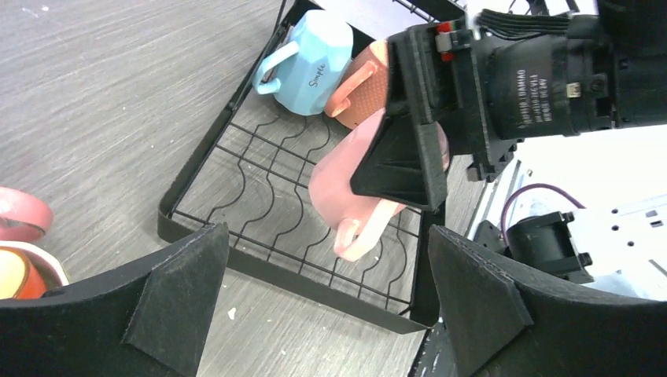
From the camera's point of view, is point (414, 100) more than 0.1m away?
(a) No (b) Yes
(b)
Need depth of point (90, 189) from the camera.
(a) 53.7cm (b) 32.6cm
(b)
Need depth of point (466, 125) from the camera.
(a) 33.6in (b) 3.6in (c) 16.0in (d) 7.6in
(d)
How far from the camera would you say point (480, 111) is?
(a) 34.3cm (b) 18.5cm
(b)
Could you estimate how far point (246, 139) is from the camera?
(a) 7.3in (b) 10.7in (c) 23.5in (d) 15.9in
(d)
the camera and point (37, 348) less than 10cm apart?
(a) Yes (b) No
(a)
